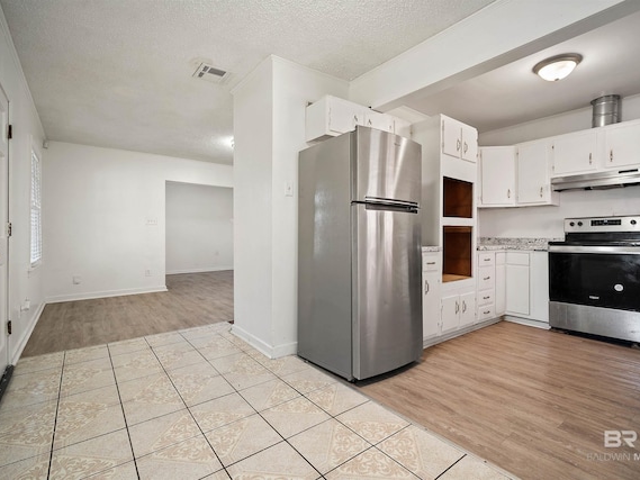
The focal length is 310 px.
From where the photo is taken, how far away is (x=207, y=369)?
95.4 inches

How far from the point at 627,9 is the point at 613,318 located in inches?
107

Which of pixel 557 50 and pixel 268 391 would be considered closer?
pixel 268 391

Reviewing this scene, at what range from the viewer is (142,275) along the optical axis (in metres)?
5.70

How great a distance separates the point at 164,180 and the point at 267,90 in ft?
13.4

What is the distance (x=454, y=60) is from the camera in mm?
2285

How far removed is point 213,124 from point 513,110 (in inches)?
152

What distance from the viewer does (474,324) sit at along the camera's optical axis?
343 cm

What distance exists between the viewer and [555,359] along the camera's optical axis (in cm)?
266

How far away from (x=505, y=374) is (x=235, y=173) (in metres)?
3.00

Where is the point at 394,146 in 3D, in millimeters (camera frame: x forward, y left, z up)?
(2323, -550, 693)

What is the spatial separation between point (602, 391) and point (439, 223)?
1.67 metres

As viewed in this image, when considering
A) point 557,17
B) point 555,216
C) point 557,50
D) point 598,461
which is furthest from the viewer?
point 555,216

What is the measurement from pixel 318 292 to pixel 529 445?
1.52m

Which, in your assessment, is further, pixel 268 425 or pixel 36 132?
pixel 36 132

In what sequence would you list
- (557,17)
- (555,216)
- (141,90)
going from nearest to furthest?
(557,17)
(141,90)
(555,216)

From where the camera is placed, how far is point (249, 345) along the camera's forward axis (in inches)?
116

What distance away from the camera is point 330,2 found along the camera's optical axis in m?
2.03

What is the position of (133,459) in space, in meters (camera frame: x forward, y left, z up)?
(1.44, 0.86, -1.01)

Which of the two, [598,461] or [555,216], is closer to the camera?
[598,461]

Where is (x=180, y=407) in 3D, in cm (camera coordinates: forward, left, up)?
(188, 84, -101)

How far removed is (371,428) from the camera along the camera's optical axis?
5.48 feet

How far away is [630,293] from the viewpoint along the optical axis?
2.98m
